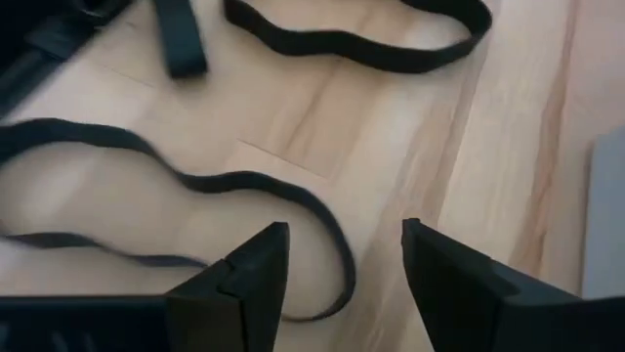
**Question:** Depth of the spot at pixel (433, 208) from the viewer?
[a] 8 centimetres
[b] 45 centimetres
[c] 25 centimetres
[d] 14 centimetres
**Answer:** [d] 14 centimetres

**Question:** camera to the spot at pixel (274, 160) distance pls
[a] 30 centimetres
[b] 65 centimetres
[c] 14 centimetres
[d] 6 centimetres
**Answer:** [c] 14 centimetres

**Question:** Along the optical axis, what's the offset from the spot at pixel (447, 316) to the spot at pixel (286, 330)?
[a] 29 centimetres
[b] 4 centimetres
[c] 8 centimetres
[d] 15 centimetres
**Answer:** [b] 4 centimetres

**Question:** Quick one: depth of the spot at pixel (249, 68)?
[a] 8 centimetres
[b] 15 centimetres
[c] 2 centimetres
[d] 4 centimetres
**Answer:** [b] 15 centimetres

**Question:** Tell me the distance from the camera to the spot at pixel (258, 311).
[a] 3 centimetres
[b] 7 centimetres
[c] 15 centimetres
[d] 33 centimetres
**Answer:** [b] 7 centimetres

